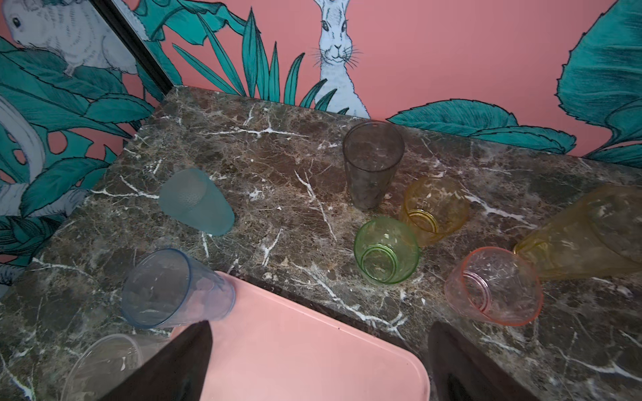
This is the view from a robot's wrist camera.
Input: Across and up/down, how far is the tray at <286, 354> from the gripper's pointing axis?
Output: left by 45 mm, down by 249 mm
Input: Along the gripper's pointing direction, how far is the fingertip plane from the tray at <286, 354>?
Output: 148 mm
